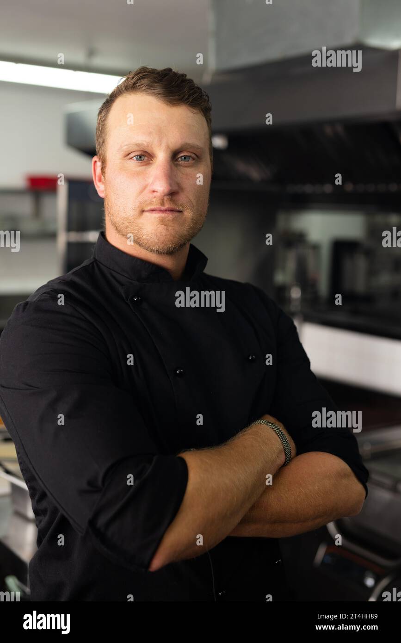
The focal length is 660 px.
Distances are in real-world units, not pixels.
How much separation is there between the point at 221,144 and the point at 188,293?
1838 millimetres

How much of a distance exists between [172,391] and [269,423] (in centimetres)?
17

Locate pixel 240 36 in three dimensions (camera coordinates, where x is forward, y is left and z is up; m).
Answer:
(2.14, -0.13, 0.92)

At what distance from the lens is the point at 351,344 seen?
3049 mm

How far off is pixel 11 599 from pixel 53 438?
4.09 ft

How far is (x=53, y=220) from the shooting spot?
5.96m

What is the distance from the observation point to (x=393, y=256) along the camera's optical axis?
287 cm

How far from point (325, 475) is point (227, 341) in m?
0.28

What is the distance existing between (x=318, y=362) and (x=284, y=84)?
1656 mm

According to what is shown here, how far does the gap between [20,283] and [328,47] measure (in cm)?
459

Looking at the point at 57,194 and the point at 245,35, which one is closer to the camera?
the point at 245,35

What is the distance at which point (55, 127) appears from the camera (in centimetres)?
611

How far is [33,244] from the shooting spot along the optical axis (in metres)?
6.11

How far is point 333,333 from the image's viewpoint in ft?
10.3

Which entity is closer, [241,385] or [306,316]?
[241,385]

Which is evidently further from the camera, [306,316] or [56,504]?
[306,316]

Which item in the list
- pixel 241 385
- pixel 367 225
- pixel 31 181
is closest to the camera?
pixel 241 385

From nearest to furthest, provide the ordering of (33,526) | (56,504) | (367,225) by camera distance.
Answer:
(56,504) < (33,526) < (367,225)

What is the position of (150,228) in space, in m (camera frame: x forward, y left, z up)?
(1.06, 0.08, 0.15)

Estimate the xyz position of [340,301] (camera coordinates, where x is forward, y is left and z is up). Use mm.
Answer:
(3160, -670, 94)

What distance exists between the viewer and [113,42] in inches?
174

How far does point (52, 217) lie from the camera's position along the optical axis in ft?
19.9

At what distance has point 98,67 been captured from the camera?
17.6 ft
